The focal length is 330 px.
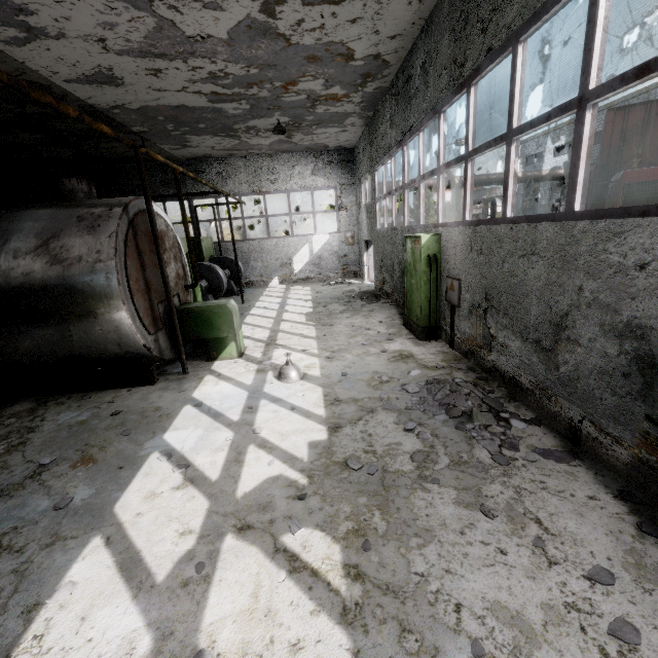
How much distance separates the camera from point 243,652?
225 cm

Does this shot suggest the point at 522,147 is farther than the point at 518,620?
Yes

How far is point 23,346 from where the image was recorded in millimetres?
6152

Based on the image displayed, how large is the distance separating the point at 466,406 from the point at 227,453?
3.39 metres

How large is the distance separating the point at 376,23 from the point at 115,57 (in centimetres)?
592

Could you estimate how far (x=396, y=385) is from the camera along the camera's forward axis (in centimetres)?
587

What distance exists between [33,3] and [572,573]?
10.8 m

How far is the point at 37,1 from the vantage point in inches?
224

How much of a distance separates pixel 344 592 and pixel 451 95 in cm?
791

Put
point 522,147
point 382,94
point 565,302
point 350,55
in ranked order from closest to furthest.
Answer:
point 565,302
point 350,55
point 382,94
point 522,147

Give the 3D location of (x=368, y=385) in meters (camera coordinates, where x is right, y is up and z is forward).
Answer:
(0.72, -1.01, 5.95)

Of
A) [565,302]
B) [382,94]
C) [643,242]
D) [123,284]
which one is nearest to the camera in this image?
[643,242]

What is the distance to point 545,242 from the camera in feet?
13.8

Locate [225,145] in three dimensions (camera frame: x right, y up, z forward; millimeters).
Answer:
(-4767, 8467, 15180)

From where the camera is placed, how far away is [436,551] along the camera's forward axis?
2828 mm

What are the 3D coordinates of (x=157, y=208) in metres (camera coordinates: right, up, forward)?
(-3.98, 2.81, 7.64)

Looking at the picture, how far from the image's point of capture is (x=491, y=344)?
18.7ft

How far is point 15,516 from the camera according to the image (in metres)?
3.59

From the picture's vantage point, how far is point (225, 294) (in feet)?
54.1

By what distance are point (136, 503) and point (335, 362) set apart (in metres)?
4.32

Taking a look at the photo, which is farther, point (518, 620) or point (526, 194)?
point (526, 194)

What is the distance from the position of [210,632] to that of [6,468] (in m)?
4.06

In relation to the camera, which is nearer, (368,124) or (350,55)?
(350,55)
